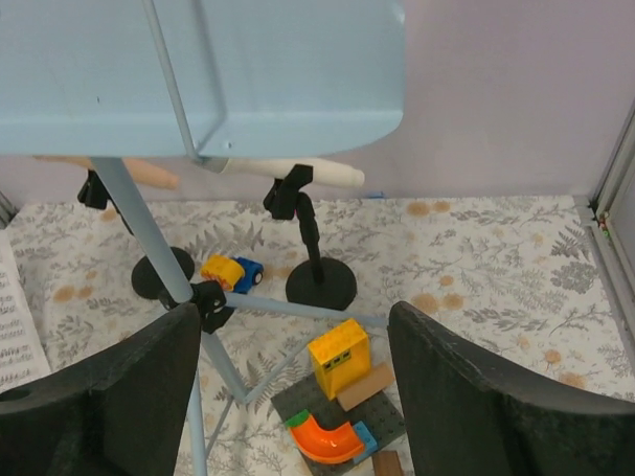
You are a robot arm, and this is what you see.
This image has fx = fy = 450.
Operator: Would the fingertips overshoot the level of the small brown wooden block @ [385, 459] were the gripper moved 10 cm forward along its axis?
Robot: yes
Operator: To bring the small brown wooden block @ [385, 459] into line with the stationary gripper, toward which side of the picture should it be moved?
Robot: left
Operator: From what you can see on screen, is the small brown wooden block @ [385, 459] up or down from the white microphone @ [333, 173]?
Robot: down
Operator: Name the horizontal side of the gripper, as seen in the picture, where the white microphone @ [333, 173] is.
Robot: right
